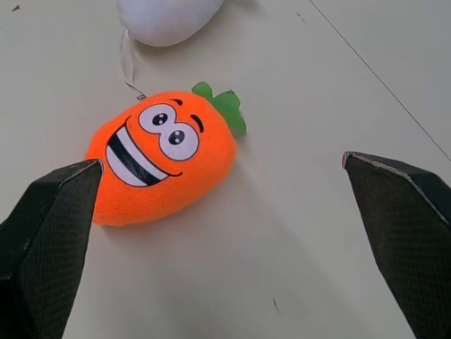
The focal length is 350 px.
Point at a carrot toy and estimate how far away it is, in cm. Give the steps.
Location: (165, 157)
Opposite edges: (128, 109), (178, 210)
Apparent span = sqrt((178 - 128)**2 + (210 - 109)**2) = 113 px
Real span ~ 6.0 cm
Distance from the camera = focal length * real span / apparent span = 350 * 6.0 / 113 = 18.6 cm
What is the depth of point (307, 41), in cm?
30.2
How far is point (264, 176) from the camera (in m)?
0.236
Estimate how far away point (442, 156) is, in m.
0.282
